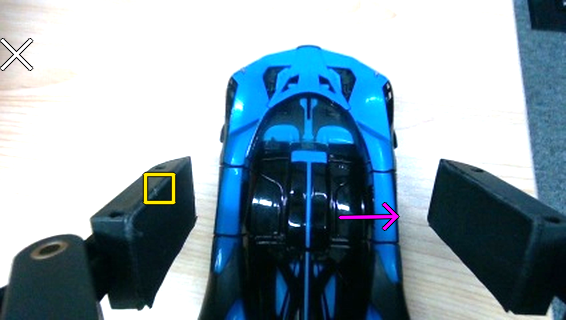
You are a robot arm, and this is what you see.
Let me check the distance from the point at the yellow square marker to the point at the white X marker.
about 157 mm
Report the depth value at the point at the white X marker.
about 157 mm
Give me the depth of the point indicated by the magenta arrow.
about 83 mm
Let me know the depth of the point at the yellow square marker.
about 72 mm
